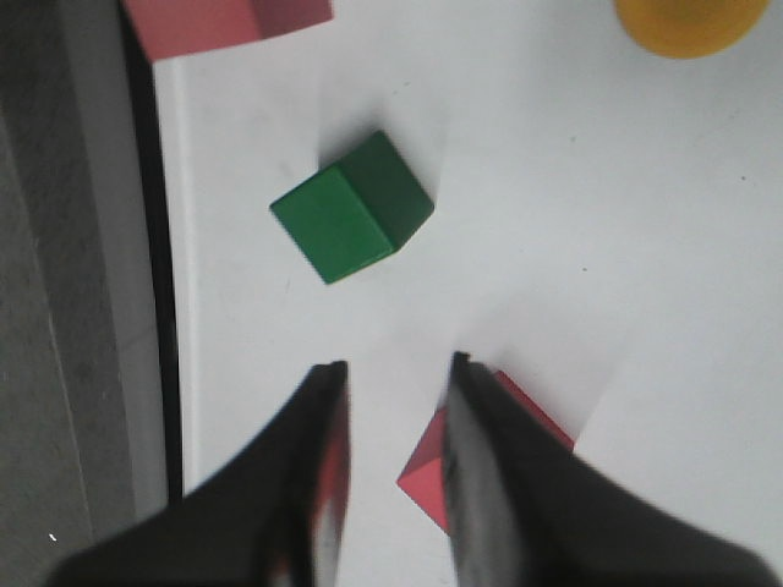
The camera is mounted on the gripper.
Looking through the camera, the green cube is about 258 millimetres away.
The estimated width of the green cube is 64 millimetres.
